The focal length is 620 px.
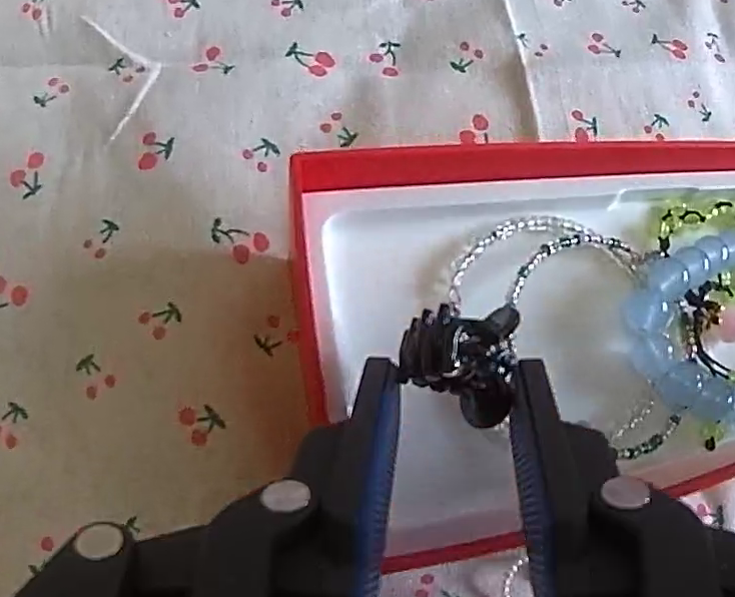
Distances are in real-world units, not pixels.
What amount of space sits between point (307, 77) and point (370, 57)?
0.026m

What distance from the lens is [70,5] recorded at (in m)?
0.190

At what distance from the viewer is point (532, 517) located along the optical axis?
0.279 ft

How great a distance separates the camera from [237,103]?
19.4 centimetres

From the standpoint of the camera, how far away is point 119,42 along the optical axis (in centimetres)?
19.5

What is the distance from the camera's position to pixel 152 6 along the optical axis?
198 mm

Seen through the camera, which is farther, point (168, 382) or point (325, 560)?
point (168, 382)

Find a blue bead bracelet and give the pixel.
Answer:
[717,337]

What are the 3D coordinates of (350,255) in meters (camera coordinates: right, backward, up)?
(-0.004, -0.146, 0.010)

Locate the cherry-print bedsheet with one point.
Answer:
(76, 96)

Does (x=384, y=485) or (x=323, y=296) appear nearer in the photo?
(x=384, y=485)

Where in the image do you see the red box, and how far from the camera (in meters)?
[301,286], 0.129 meters

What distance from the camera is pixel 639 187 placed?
162 millimetres

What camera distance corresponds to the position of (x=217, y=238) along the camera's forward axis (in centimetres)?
17.6

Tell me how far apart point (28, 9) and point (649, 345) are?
9.23 inches

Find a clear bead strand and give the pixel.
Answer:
(527, 246)

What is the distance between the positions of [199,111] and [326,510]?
14.8 centimetres

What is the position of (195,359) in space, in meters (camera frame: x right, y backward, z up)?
(-0.047, -0.163, -0.017)

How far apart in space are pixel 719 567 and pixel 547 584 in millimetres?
23

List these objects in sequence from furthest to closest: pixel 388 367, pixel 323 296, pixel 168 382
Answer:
pixel 168 382, pixel 323 296, pixel 388 367

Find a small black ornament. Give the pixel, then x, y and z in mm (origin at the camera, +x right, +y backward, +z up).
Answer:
[462, 362], at (18, -120, -13)

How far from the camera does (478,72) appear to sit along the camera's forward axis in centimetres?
21.4
